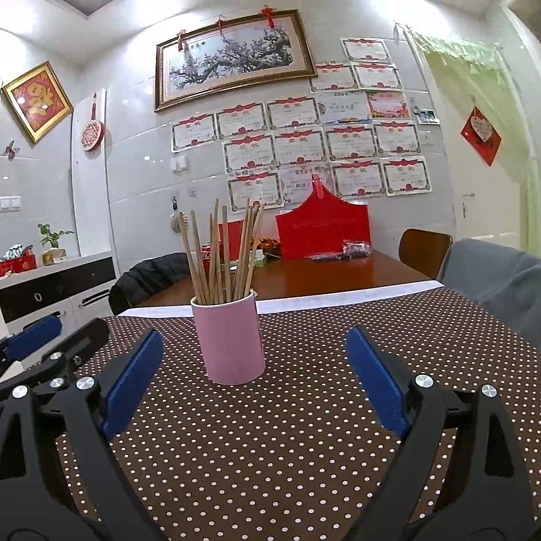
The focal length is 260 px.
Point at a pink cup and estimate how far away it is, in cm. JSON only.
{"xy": [229, 336], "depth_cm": 29.0}
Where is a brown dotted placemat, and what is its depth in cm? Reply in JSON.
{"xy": [283, 457], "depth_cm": 17.4}
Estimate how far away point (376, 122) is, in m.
1.147
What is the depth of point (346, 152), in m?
1.208
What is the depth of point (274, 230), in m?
1.338
